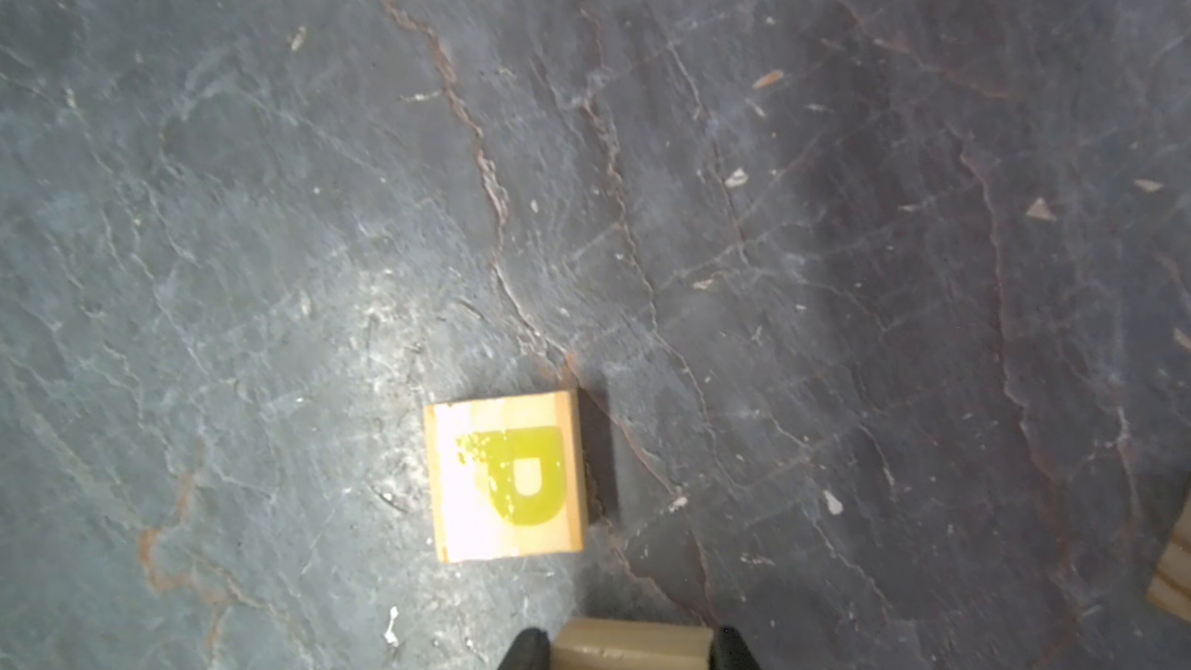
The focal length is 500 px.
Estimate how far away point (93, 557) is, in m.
0.12
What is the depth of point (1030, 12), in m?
0.11
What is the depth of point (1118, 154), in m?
0.11
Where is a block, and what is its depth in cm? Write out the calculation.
Location: (505, 448)
Edge pixels: (430, 484), (582, 470)
Span in the image = √((582 - 430)² + (484 - 470)²) = 153 px
Actual span ≈ 3.0 cm
Depth = focal length × actual span / span in the image = 500 × 3.0 / 153 = 9.8 cm
